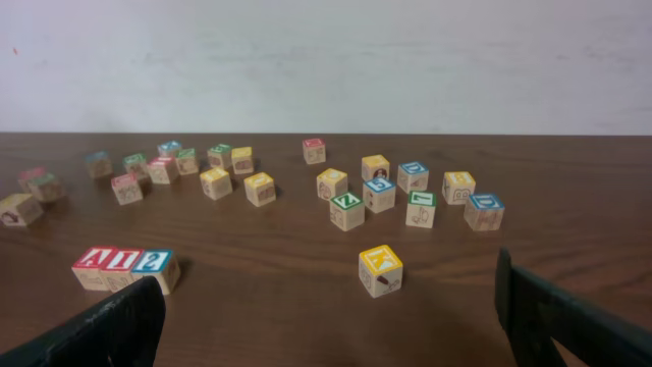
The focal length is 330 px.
Jaw opening for the yellow cube near (259, 184)? Reply in plain English.
Something like 3.9 centimetres.
What's the grasp width for the block near (379, 261)? Reply in plain English.
I'd estimate 4.3 centimetres.
Which sits further from the lens, the yellow cube near (259, 184) or the block near (379, 261)? Reply in plain English.
The farther one is the yellow cube.
